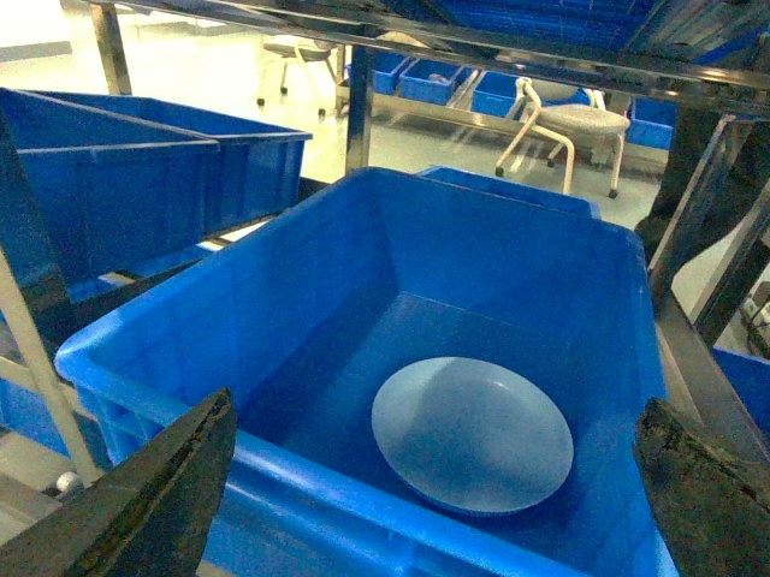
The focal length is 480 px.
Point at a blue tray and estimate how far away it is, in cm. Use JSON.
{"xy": [313, 415], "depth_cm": 46.2}
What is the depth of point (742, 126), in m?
0.786
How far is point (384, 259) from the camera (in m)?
0.648
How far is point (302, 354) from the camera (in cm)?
53.1
